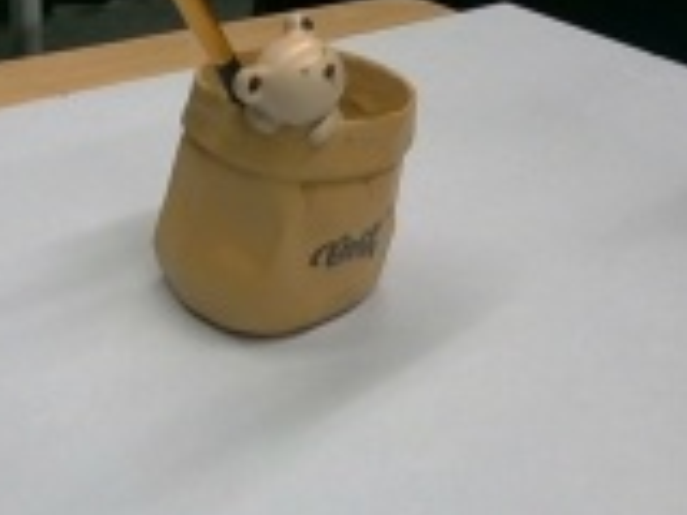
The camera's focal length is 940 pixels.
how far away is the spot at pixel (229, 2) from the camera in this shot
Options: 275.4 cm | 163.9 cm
275.4 cm
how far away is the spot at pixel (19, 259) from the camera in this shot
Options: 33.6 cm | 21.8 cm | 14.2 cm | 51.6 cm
33.6 cm
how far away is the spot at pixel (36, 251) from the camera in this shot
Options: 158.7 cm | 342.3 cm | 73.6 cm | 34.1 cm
34.1 cm
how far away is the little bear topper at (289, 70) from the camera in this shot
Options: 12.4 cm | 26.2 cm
26.2 cm
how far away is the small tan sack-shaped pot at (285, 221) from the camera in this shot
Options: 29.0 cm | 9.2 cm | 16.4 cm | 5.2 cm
29.0 cm
